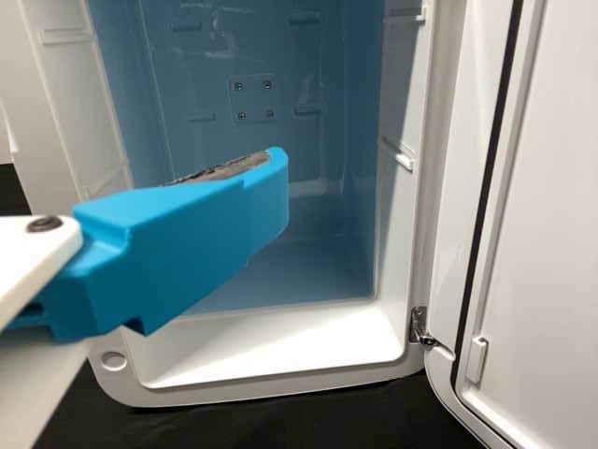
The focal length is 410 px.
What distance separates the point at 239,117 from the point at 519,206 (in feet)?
0.961

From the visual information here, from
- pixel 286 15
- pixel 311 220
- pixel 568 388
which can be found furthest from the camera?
pixel 311 220

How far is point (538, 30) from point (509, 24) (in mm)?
13

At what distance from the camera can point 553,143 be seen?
193mm

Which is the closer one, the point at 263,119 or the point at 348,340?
the point at 348,340

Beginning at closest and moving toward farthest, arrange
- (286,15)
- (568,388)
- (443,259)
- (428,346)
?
(568,388), (443,259), (428,346), (286,15)

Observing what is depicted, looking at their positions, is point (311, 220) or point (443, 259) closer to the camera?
point (443, 259)

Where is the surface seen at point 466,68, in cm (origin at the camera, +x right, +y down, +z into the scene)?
(9.1, -8.3, 21.8)

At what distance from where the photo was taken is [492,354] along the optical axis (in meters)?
0.259

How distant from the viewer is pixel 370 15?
0.319 m

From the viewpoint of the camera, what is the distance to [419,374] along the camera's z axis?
0.338m

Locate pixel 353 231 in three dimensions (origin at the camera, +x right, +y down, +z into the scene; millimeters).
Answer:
(66, 7, 459)

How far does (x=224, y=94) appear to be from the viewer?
1.360 ft

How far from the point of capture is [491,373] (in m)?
0.263

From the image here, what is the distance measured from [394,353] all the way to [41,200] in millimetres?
272

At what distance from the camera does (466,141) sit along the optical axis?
229mm

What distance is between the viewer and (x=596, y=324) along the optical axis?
0.198 metres

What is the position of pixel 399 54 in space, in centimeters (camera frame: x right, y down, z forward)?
(6.8, -11.1, 26.7)

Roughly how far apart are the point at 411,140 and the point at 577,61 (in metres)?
0.101

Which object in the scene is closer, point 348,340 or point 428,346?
point 428,346

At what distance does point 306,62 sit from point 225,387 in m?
0.309

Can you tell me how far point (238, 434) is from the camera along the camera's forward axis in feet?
1.007

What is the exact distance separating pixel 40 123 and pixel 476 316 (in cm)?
28.0
